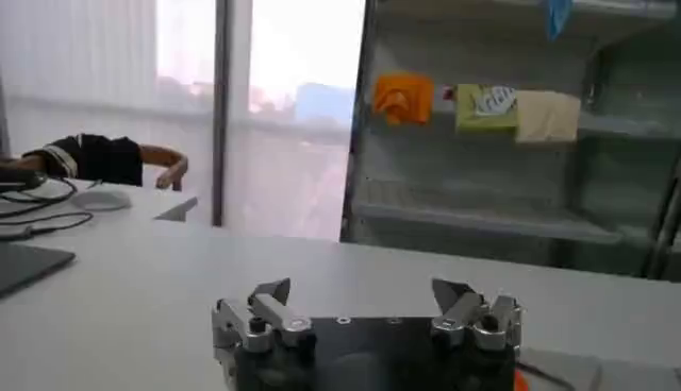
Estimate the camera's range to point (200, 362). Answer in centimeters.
32.1 centimeters
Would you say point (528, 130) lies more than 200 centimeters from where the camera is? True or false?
false
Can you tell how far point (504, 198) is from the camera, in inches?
57.8 inches
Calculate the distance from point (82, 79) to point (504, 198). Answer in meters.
2.145 meters
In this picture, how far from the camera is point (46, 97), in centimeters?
183.4 centimeters
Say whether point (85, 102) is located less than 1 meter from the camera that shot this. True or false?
false
